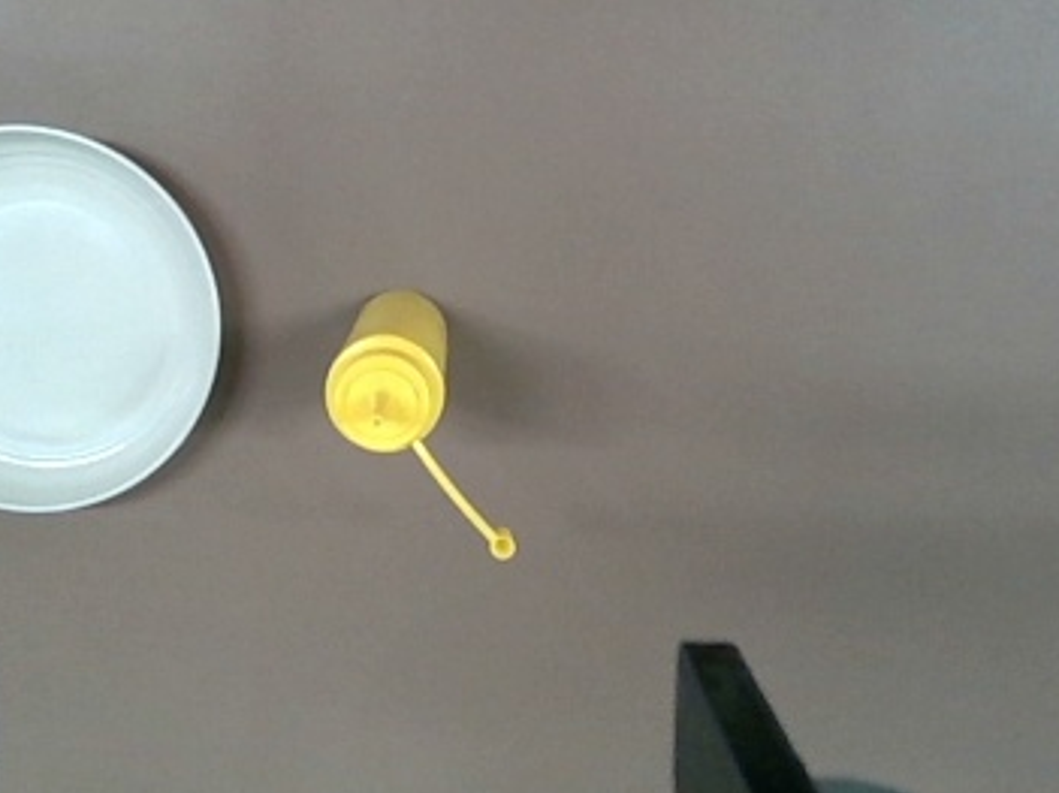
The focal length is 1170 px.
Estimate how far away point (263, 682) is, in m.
0.63
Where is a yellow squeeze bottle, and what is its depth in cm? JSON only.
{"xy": [390, 372], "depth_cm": 44.9}
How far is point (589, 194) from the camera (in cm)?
59.1
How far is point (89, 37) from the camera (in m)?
0.59
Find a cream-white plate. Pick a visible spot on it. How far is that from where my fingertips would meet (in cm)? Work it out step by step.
Where the fingertips would meet: pixel (343, 668), depth ≈ 16.4 cm
Cream-white plate: pixel (28, 290), depth ≈ 60.3 cm
Ahead = object depth - fingertip depth = 60.3 - 16.4 = 43.9 cm
Right of the fingertips ≈ -19.2 cm
Down from the fingertips ≈ -3.5 cm
Distance = √(ahead² + right² + down²) = √(43.9² + (-19.2)² + (-3.5)²) = 48.0 cm
